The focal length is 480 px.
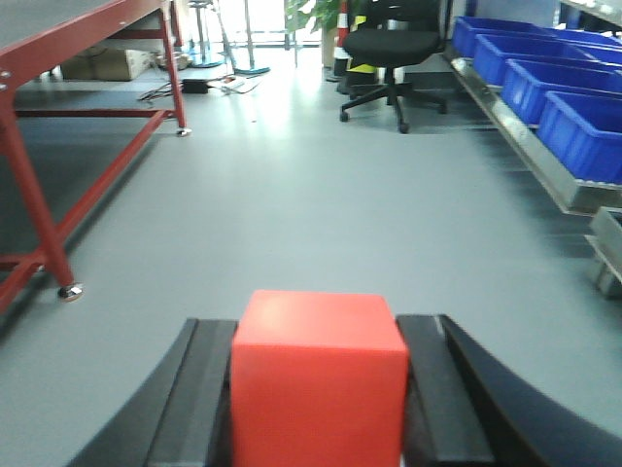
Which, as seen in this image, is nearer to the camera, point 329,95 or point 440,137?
point 440,137

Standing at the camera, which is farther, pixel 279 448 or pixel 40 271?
pixel 40 271

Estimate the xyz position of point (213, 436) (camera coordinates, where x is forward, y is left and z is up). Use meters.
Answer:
(0.079, 0.016, -0.036)

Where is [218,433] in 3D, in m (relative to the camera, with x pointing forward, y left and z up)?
(0.082, 0.016, -0.037)

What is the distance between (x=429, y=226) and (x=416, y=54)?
3.299ft

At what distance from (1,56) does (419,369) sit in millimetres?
1480

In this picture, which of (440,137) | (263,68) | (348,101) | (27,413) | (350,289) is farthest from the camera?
(263,68)

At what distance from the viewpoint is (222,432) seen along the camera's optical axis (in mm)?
85

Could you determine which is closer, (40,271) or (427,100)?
(40,271)

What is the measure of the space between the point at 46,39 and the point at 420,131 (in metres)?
1.815

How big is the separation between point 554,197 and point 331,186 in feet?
3.058

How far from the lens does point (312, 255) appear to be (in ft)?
5.674

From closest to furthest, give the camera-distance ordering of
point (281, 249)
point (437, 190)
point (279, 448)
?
point (279, 448), point (281, 249), point (437, 190)

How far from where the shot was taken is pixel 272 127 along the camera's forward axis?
107.99 inches

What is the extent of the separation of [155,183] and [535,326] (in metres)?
1.664

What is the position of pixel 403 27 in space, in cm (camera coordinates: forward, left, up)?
(287.6, -55.0, 111.3)

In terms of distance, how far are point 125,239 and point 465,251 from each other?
1.267 metres

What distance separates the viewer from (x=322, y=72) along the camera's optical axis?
11.812 ft

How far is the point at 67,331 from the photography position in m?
1.462

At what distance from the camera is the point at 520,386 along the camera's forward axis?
0.085m

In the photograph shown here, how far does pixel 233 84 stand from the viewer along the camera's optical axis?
11.046 ft

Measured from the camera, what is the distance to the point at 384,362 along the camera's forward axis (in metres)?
0.090

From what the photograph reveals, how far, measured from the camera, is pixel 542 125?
5.486 feet
